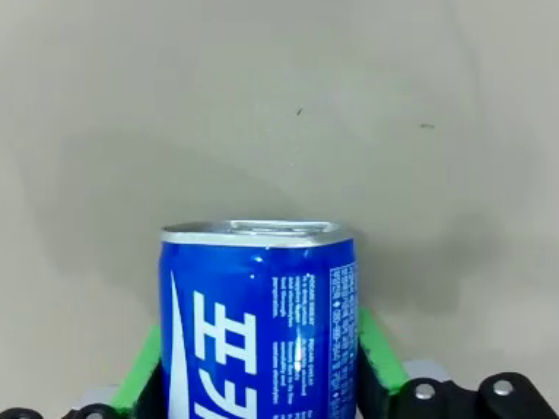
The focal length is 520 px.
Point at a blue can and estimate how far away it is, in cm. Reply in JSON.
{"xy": [260, 304], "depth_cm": 10.2}
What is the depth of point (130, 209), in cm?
17.1
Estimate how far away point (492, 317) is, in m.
0.15
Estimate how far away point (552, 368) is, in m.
0.15
